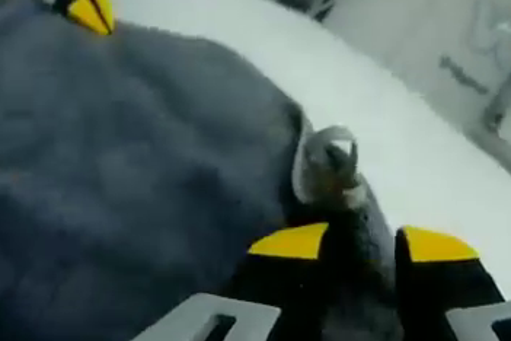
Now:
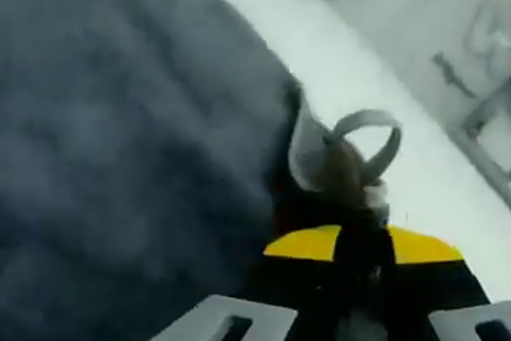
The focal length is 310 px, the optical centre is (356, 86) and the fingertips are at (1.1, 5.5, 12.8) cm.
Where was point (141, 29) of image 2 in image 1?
[149, 81]
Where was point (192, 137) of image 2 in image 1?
[207, 166]
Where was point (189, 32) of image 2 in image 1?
[193, 77]
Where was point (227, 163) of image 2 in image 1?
[241, 185]
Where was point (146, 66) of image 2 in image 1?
[157, 111]
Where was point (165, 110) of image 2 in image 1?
[179, 146]
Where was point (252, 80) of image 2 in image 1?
[256, 111]
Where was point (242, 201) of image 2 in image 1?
[258, 216]
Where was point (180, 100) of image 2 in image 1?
[191, 136]
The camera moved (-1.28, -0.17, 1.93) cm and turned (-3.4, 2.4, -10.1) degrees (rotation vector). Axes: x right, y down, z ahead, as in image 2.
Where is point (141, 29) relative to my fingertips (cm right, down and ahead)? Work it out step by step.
Match in image 1: (149, 81)
Lens distortion: too large to triangulate
Depth by eye ~ 16.2 cm
Right of the camera ~ -13.8 cm
Down from the camera ~ -3.6 cm
From the fingertips = (right, down, depth) - fingertips = (-13.8, -3.6, 16.2) - (1.1, 5.5, 12.8) = (-14.9, -9.1, 3.4) cm
Between the fingers? no
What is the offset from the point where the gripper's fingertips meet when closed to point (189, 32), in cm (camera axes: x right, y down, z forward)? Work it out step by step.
Match in image 1: (193, 77)
Lens distortion: too large to triangulate
Depth by eye ~ 20.3 cm
Right of the camera ~ -12.3 cm
Down from the camera ~ -3.9 cm
From the fingertips = (right, down, depth) - fingertips = (-12.3, -3.9, 20.3) - (1.1, 5.5, 12.8) = (-13.4, -9.4, 7.5) cm
Between the fingers? no
